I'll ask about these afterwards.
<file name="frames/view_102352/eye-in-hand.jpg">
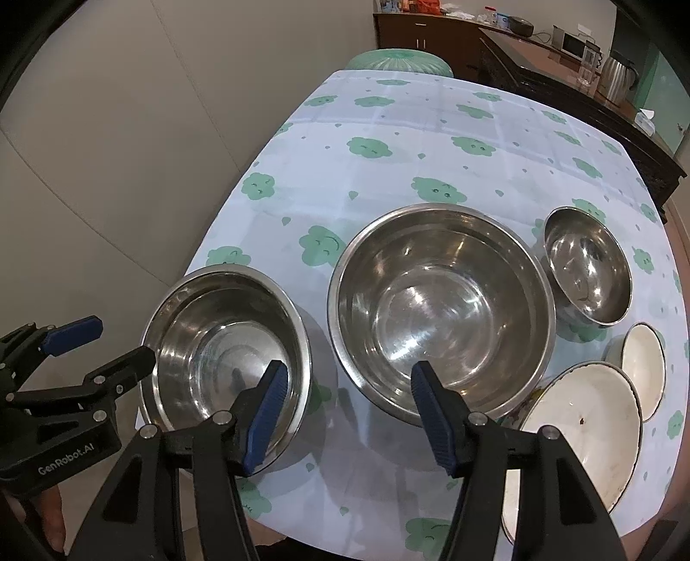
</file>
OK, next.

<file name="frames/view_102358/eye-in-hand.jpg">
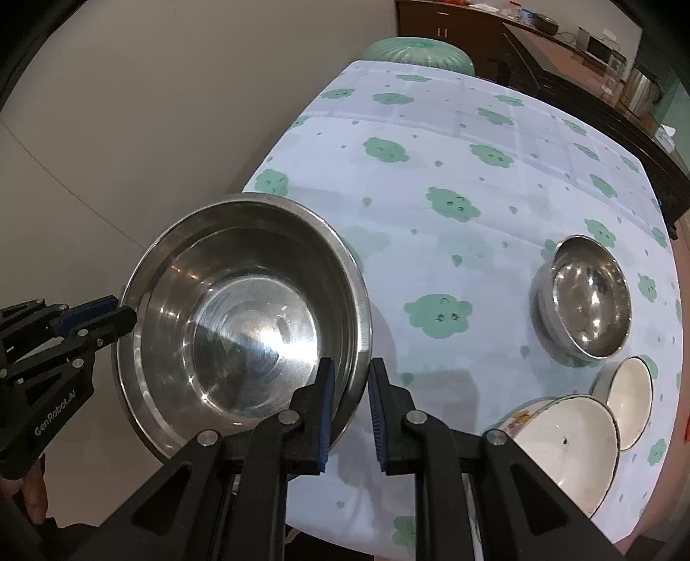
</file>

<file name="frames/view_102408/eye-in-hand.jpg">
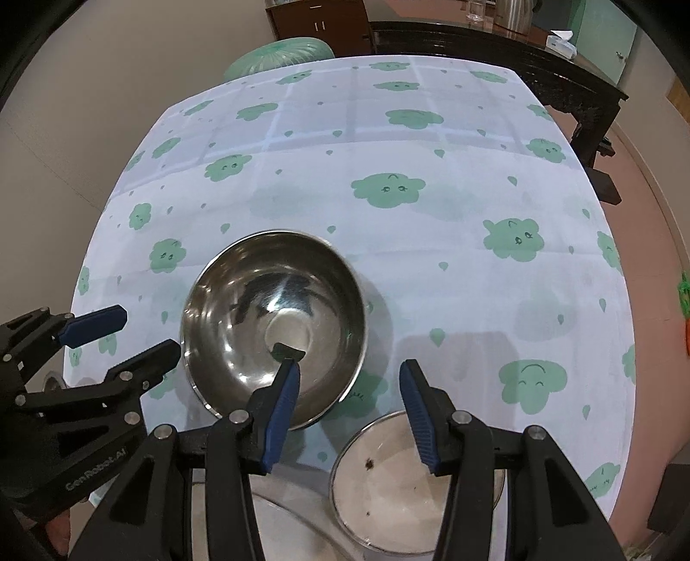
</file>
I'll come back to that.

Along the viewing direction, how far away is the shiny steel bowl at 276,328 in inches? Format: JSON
{"result_in": 7.2}
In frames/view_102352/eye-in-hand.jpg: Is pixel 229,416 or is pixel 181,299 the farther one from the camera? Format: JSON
{"result": "pixel 181,299"}
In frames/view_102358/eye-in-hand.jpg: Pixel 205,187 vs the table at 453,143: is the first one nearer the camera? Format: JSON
{"result": false}
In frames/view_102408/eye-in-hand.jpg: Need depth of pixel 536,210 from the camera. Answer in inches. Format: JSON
{"result_in": 8.2}
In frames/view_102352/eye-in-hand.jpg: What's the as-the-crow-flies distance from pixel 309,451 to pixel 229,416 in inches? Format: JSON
{"result_in": 6.1}
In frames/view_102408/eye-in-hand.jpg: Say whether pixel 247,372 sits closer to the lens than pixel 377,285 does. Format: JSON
{"result": true}
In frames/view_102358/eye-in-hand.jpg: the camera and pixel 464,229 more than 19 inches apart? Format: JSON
{"result": false}
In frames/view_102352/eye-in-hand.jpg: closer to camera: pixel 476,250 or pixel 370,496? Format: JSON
{"result": "pixel 370,496"}
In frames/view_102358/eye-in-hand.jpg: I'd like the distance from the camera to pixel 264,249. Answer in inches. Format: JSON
{"result_in": 6.8}
